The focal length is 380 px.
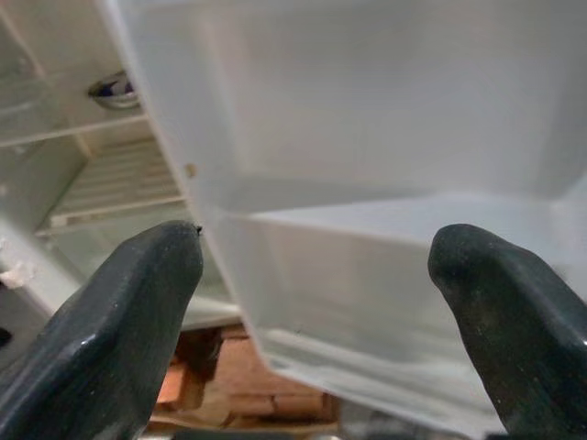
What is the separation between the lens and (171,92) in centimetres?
31.2

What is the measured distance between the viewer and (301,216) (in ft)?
1.232

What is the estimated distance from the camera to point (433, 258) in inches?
3.97

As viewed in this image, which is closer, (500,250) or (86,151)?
(500,250)

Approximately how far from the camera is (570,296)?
0.064m

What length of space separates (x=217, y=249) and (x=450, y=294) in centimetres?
35.1

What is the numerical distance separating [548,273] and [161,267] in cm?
7.4

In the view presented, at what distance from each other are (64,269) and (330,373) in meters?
0.543

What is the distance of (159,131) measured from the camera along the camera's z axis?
321mm

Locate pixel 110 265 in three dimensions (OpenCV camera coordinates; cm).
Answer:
(-3.4, 0.8, 6.9)

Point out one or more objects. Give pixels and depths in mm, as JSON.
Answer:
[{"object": "small dark bowl", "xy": [115, 91], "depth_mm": 567}]

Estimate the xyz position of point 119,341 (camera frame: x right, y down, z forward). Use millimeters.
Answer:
(-28, 20, 60)

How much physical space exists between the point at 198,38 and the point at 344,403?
79.8cm

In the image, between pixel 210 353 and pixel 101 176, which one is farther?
pixel 210 353

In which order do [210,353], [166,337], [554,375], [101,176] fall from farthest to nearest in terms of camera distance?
[210,353] → [101,176] → [166,337] → [554,375]

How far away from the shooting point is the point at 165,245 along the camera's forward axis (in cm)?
7.9

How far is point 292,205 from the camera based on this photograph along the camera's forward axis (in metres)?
0.378

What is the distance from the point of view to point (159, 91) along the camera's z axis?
0.305 m
